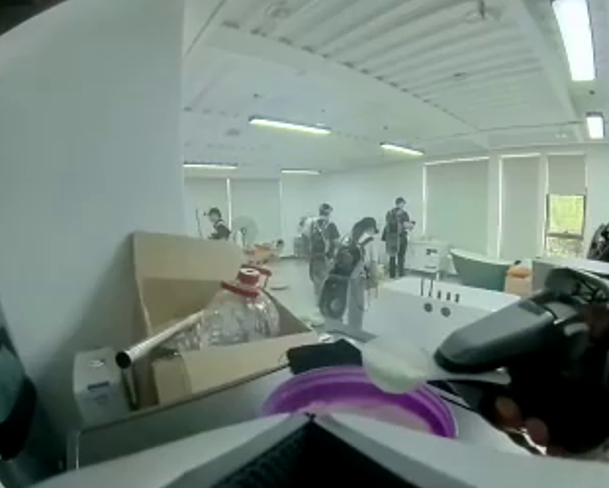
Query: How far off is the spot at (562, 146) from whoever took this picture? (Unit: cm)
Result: The camera is 381.9 centimeters from the spot at (562, 146).
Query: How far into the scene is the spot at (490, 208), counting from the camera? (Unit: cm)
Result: Roughly 470.9 centimeters from the viewpoint.
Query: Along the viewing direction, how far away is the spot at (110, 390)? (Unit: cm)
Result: The spot at (110, 390) sits about 75.7 centimeters away.
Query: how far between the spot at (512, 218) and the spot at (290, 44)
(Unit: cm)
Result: About 444.4 centimeters apart.
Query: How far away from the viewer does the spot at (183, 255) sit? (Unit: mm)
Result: That's 1276 millimeters.
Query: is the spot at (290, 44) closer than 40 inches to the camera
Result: No
